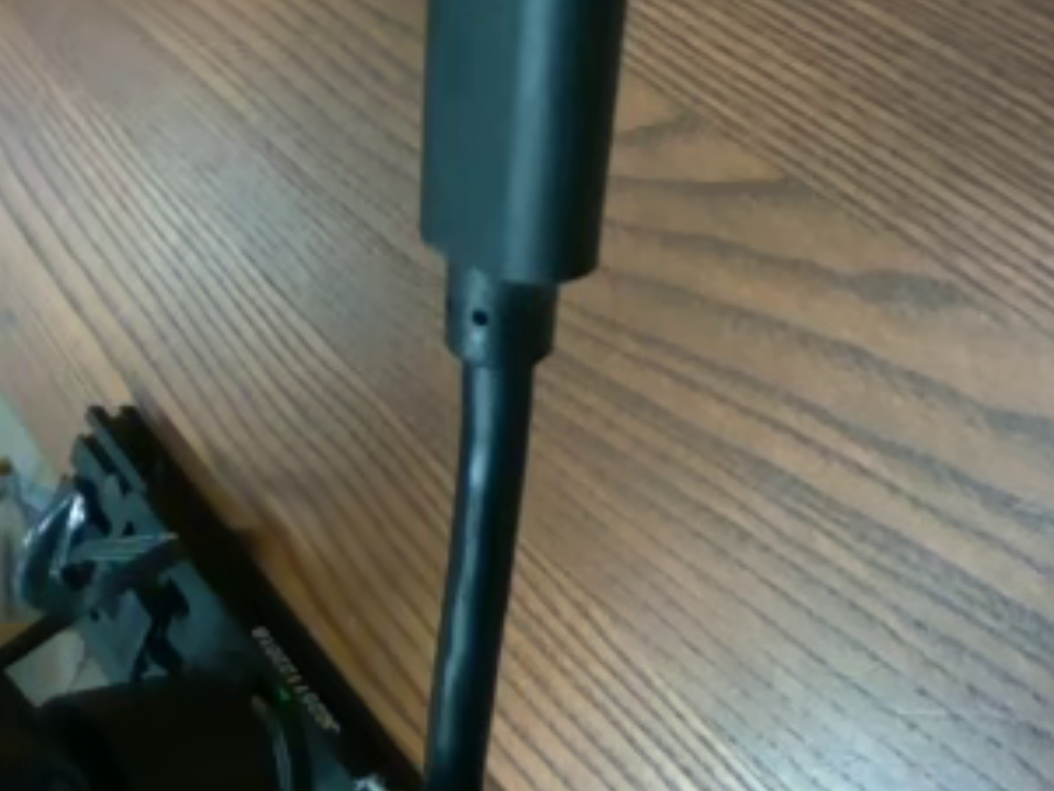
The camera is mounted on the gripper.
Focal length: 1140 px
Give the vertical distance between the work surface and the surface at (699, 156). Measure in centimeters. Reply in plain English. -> It's 0.0 cm up.
